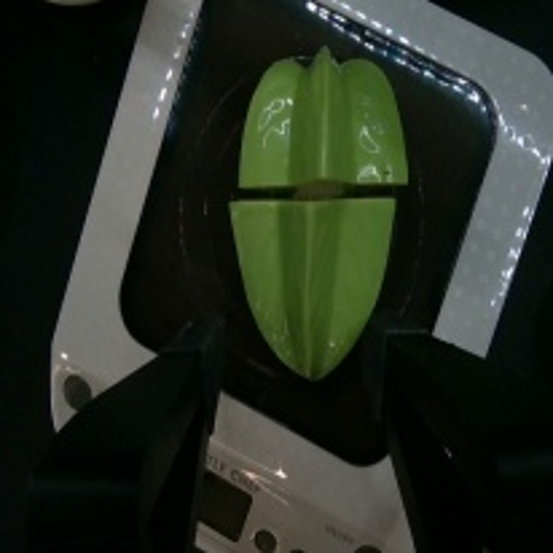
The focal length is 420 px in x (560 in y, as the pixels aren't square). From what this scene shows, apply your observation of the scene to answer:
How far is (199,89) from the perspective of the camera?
0.161 metres

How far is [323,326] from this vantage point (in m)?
0.129

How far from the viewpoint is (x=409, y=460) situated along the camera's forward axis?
0.368 ft

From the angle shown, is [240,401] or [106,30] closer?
[240,401]

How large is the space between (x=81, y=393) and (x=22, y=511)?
6.9 centimetres

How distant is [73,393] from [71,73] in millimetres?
108

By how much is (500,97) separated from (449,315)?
62mm

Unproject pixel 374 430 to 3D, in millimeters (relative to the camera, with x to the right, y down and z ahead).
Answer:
(38, 44, 162)

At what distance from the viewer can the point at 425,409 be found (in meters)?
0.097

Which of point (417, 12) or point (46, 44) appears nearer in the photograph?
point (417, 12)

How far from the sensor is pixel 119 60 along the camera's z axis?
7.39 inches

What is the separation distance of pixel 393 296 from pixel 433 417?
7.0 centimetres

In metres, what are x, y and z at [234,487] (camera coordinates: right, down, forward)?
(-0.017, 0.064, 0.168)

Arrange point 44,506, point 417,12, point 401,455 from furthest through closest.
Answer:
point 417,12
point 401,455
point 44,506

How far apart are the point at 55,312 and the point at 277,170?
127 mm

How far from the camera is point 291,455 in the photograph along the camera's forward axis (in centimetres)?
16.5

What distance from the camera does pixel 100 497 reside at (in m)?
0.069

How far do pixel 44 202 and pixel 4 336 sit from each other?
52 mm

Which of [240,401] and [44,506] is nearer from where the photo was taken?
[44,506]

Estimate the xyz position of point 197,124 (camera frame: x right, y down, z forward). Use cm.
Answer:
(-3.1, -4.4, 16.2)

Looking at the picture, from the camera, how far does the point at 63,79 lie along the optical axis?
0.626 feet

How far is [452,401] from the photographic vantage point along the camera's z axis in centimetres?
8.4

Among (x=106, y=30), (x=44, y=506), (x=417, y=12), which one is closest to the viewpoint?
(x=44, y=506)
